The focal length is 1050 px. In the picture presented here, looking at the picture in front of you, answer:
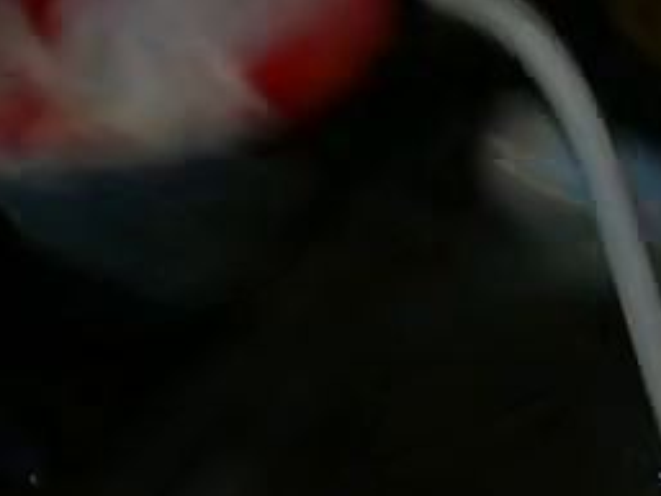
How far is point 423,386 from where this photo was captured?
298 mm

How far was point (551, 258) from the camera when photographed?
1.008 feet

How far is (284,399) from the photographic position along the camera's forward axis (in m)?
0.25

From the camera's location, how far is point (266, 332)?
0.25m

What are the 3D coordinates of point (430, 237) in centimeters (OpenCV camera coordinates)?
(2.9, -0.3, 30.6)

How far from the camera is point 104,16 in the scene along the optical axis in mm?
258

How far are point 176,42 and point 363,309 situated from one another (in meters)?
0.09

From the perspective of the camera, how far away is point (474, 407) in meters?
0.31

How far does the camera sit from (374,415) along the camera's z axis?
0.29 m

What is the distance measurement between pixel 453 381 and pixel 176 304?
0.440ft

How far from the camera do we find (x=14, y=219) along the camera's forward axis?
0.534 ft

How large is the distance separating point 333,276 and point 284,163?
0.11 m

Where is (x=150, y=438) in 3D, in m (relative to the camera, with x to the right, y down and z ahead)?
(-0.039, 0.040, 0.218)

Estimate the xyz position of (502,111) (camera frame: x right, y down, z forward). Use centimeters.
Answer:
(5.2, -4.1, 32.4)

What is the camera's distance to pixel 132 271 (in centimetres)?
17.4

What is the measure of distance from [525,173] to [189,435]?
0.476ft
